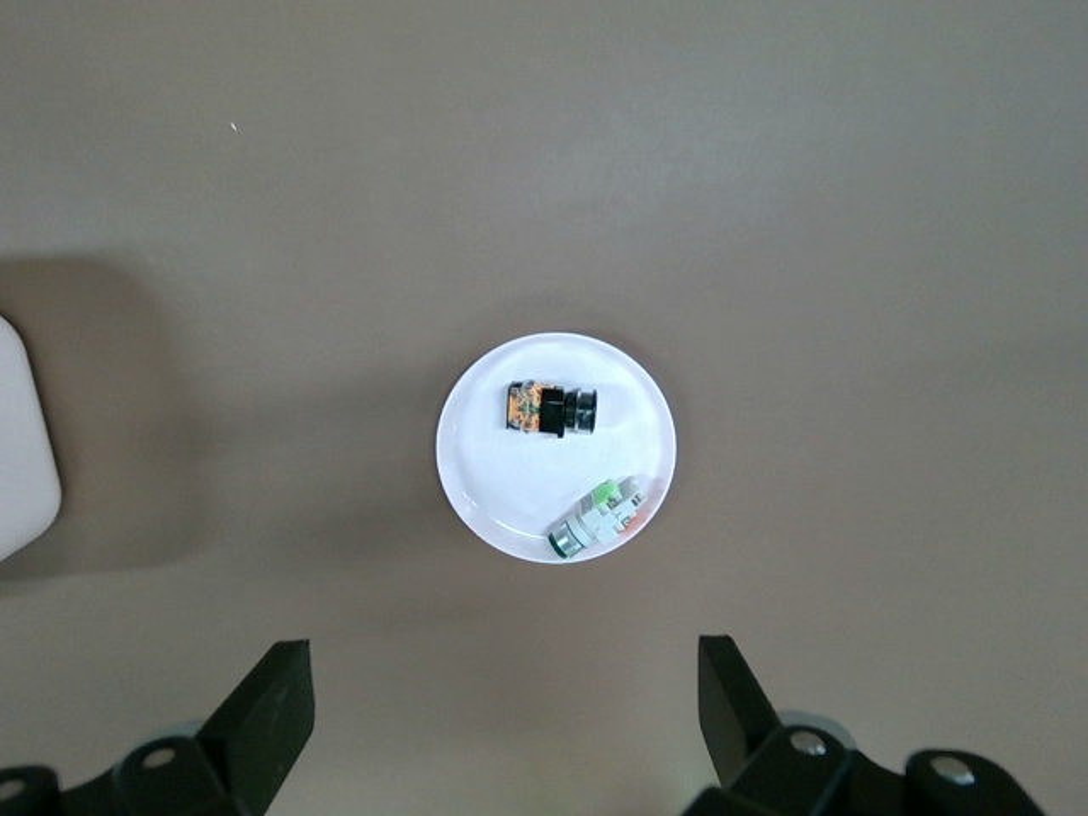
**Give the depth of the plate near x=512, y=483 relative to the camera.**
52.7 centimetres

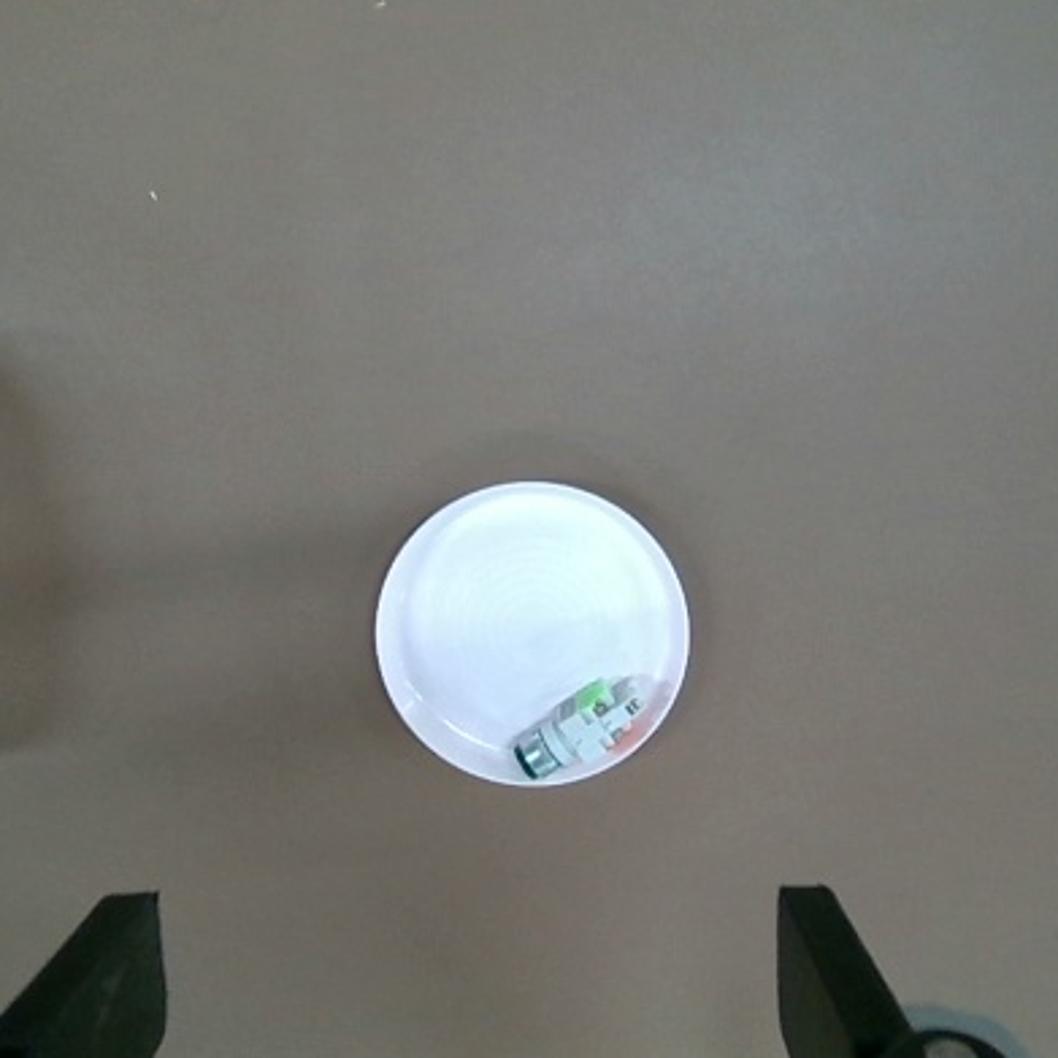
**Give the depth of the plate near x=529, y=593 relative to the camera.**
62.6 centimetres

